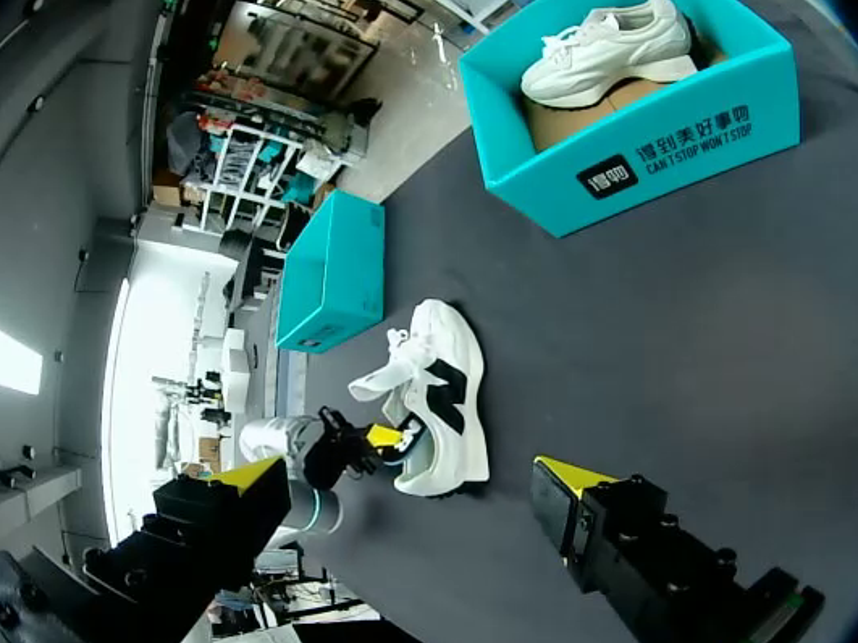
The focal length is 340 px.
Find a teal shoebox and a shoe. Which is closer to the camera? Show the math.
Teal shoebox: at (656, 151), depth ≈ 21.8 cm
Shoe: at (435, 369), depth ≈ 44.8 cm
Comparison: 21.8 < 44.8
Closer: teal shoebox
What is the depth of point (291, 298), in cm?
97.5
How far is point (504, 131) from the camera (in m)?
0.372
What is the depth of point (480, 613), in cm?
37.8
